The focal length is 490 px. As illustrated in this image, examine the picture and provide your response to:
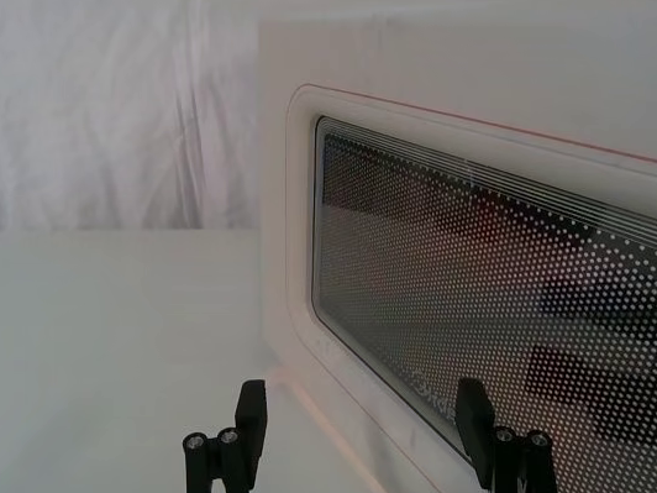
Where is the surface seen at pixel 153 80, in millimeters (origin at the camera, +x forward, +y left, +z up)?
(617, 223, 212)

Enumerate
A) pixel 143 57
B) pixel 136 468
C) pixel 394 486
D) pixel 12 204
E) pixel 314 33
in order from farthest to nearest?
pixel 12 204
pixel 143 57
pixel 136 468
pixel 394 486
pixel 314 33

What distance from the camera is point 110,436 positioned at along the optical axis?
32.3 cm

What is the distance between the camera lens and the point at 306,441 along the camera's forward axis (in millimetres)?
319

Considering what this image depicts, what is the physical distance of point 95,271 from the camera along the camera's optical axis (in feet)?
1.72

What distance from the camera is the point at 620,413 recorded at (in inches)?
6.63

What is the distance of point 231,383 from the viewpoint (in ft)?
1.21

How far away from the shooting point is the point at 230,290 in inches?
19.41

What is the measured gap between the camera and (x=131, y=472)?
0.30 metres

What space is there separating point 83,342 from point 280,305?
192 millimetres

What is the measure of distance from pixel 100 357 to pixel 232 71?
392mm

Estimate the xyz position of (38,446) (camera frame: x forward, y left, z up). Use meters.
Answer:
(0.314, 0.184, -0.127)

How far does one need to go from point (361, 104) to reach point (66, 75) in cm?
53.8

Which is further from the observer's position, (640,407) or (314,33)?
(314,33)

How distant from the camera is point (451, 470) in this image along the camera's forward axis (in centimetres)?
22.1

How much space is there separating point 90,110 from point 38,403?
1.346ft

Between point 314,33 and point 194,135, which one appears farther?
point 194,135

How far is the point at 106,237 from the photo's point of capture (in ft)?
1.99

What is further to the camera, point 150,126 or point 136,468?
point 150,126

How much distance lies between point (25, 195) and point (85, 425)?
0.45m

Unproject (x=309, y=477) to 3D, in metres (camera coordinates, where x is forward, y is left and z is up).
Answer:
(0.295, 0.011, -0.137)

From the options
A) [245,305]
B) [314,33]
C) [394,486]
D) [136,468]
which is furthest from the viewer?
[245,305]

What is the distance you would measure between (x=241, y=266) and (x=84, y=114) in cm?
30.4
